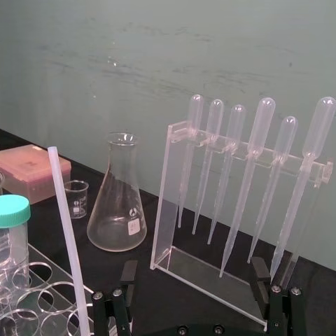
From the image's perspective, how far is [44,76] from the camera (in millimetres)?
1025

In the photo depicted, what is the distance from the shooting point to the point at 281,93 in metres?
0.596

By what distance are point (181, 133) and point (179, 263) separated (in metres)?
0.177

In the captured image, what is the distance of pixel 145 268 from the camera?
0.348 meters

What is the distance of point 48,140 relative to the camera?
1128 millimetres

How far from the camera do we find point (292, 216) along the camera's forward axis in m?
0.255

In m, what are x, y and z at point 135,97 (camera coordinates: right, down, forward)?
(-0.093, -0.210, 0.821)

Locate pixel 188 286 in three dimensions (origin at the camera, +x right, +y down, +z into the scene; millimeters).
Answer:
(25, 143, 328)

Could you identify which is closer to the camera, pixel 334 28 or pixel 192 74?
pixel 334 28

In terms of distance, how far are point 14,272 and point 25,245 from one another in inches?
1.05

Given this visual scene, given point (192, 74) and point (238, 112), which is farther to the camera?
point (192, 74)

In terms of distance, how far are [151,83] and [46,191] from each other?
443 mm

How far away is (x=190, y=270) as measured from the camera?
1.148 ft

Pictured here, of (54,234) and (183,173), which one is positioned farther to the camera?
(54,234)

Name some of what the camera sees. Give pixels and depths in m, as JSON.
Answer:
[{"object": "tube rack", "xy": [42, 295], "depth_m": 0.278}]

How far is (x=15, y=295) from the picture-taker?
254 millimetres

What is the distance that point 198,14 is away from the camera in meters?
0.651

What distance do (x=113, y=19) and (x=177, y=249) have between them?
69.3 cm
